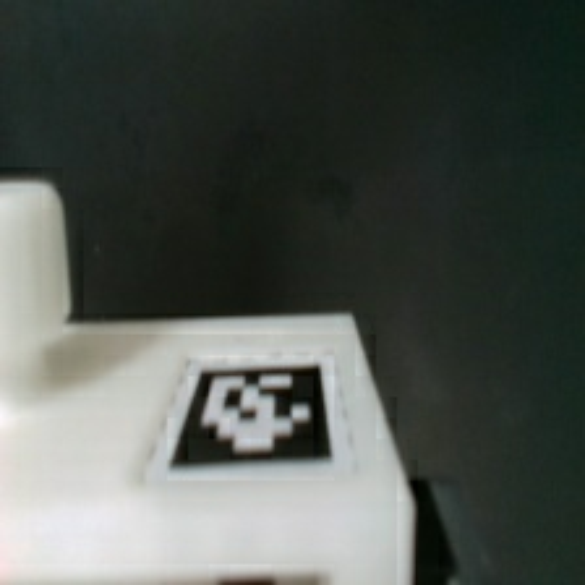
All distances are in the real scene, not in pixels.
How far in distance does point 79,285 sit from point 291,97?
0.073 m

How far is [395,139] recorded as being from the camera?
0.123 meters

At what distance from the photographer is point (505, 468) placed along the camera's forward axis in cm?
14.3

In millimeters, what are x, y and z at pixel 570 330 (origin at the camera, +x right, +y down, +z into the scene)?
(89, 8, 135)

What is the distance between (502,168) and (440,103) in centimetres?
2.3

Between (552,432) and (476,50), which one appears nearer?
(476,50)

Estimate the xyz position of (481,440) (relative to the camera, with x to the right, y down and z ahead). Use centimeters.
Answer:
(6.3, 2.9, 14.1)

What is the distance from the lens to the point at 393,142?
123mm

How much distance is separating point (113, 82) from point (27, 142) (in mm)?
28

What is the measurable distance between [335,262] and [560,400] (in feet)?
0.266

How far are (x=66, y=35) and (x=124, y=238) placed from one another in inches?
1.39

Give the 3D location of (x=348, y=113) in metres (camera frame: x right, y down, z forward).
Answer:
(0.015, -0.029, 0.122)

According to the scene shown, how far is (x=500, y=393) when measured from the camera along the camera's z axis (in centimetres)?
13.8

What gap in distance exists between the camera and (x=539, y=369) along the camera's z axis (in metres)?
0.137

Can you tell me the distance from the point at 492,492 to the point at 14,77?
16.9 centimetres

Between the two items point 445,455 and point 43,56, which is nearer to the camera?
point 43,56

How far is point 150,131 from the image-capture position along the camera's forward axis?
0.122m

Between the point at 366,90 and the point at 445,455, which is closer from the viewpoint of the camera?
the point at 366,90

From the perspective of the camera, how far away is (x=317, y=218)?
127 mm

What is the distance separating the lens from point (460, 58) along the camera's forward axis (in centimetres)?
12.0

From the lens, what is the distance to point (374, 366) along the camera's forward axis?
135mm
